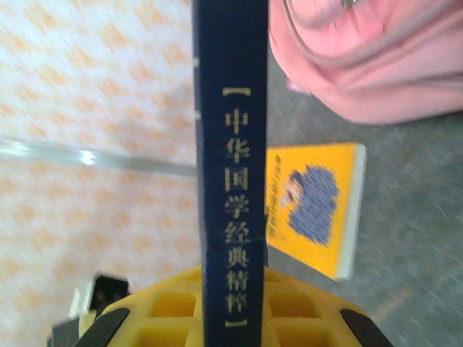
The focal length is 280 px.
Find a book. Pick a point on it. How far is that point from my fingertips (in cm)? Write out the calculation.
Where the fingertips would meet: pixel (235, 277), depth ≈ 9.3 cm
Book: pixel (314, 188), depth ≈ 34.1 cm
Forward = object depth - fingertip depth = 34.1 - 9.3 = 24.8 cm
Right of the fingertips ≈ 9.6 cm
Down from the fingertips ≈ -1.4 cm
Straight-line distance = √(forward² + right² + down²) = √(24.8² + 9.6² + (-1.4)²) = 26.6 cm
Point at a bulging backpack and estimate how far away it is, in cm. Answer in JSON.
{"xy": [381, 61], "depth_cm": 19.7}
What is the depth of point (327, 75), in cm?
24.1
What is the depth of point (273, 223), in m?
0.41
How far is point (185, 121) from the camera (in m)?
0.80
